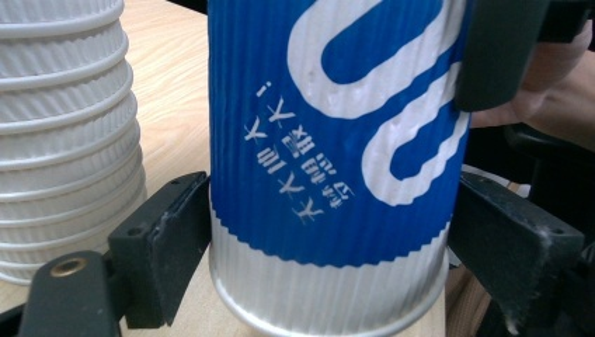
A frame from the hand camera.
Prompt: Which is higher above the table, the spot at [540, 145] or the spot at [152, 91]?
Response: spot at [540, 145]

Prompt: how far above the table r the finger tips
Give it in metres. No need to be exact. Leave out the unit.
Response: 0.09

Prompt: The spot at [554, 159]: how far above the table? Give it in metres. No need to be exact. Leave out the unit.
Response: 0.04

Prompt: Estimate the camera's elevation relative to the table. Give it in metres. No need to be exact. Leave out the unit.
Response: 0.16

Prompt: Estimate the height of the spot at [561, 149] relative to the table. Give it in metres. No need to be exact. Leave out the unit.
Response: 0.05

